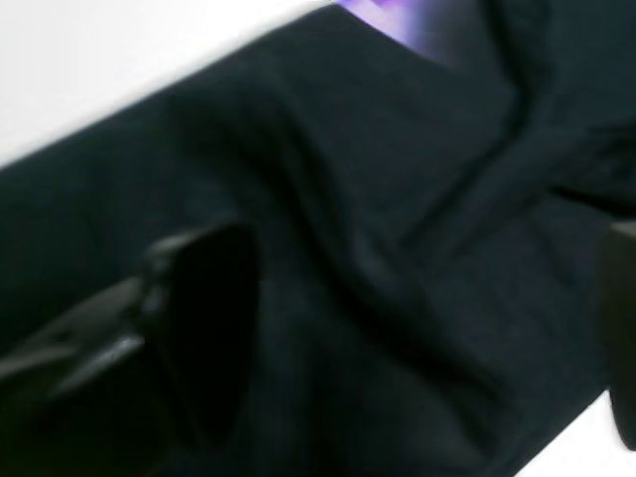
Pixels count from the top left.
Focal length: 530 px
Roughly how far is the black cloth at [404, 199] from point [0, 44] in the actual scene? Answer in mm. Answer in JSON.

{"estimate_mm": 140}

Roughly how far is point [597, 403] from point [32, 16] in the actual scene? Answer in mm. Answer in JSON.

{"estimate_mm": 231}

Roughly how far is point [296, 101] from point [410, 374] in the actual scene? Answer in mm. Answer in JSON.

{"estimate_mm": 101}

